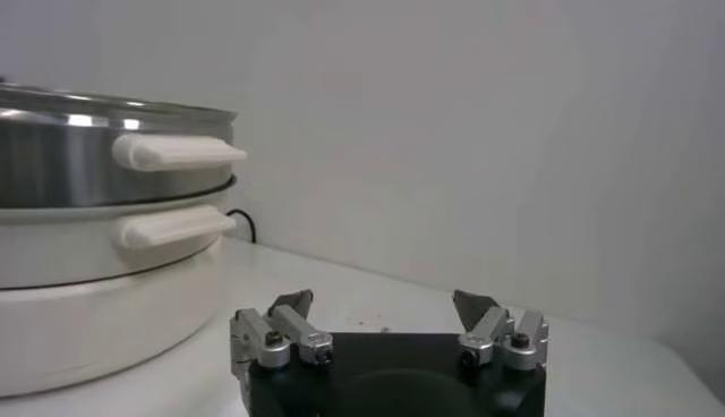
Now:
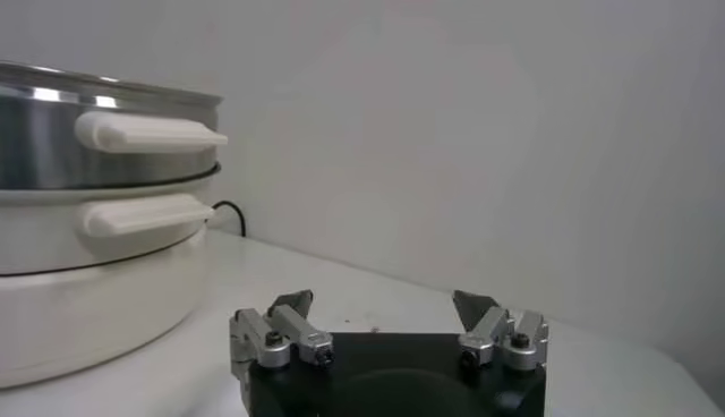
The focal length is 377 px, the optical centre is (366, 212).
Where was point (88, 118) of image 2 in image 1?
[124, 141]
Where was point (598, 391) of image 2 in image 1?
[602, 386]
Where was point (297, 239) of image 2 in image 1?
[307, 244]
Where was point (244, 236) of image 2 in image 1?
[254, 242]
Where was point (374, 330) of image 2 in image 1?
[383, 330]
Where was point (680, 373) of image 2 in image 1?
[682, 367]
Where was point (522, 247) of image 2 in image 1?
[526, 248]
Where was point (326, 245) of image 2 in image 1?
[336, 249]
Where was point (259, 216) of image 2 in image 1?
[270, 223]
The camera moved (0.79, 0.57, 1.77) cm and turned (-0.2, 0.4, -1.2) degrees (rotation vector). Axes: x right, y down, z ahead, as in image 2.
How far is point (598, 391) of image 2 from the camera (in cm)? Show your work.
In image 1: (602, 386)
Lens distortion: small
With the camera's turn undone = (602, 386) rotated by (0.2, -0.4, 1.2) degrees = (594, 389)
Disparity in x = 594 - 598 = -4 px, too small to triangulate
Depth by eye ≈ 36.1 cm
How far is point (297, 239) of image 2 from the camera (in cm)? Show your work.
In image 1: (307, 244)
Lens distortion: small
With the camera's turn undone = (307, 244) rotated by (0.2, -0.4, 1.2) degrees = (304, 241)
Disparity in x = 304 - 297 = 7 px, too small to triangulate
Depth by eye ≈ 60.4 cm
